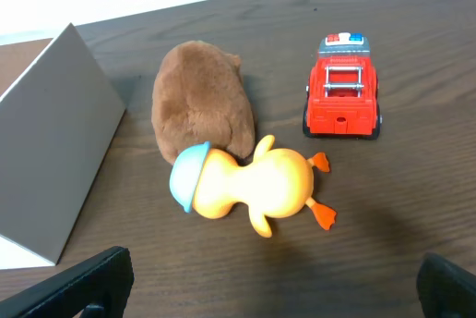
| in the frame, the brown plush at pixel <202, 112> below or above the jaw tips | Above |
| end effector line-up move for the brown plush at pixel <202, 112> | Left: 5.3 centimeters, up: 1.2 centimeters |
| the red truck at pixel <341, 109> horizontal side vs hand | Right |
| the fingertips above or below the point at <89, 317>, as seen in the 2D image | Above |
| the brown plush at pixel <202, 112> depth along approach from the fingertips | 15.5 centimeters |
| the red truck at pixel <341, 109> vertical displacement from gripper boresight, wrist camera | Up: 1.3 centimeters |
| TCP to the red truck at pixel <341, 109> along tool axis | 16.1 centimeters |
